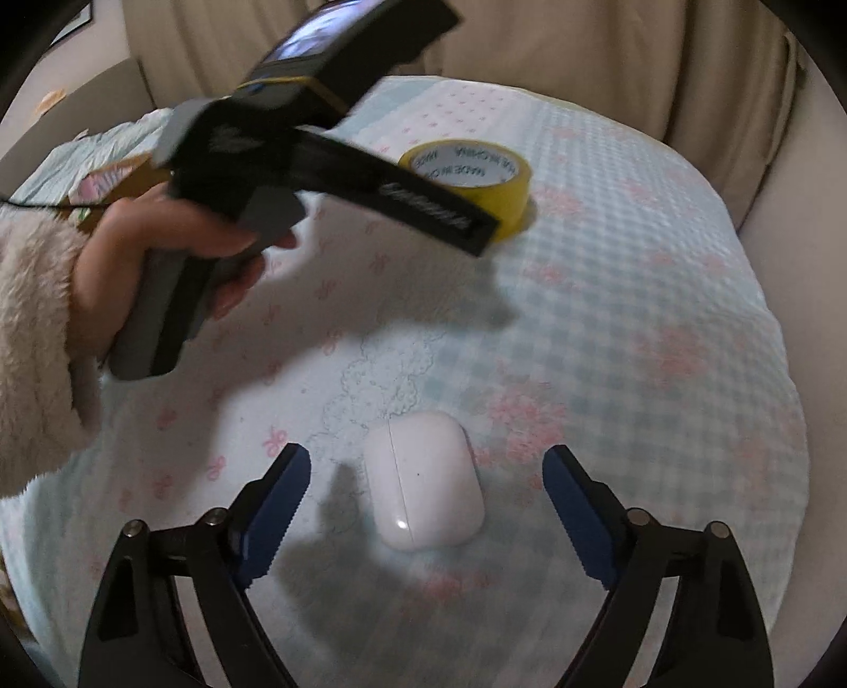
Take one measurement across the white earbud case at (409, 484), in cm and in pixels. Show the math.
Actual size ≈ 4.1 cm
Edges: (369, 492), (476, 471)
Size in the image = √((476 - 369)² + (492 - 471)²) = 109 px
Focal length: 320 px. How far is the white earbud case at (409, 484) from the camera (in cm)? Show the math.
Distance from the camera = focal length · actual size / size in the image = 320 · 4.1 / 109 = 12.0 cm
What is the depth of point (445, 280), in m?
0.17
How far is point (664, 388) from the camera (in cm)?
13.6
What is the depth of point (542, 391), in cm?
14.1
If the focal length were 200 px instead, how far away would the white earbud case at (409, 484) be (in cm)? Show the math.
Distance from the camera = focal length · actual size / size in the image = 200 · 4.1 / 109 = 7.5 cm
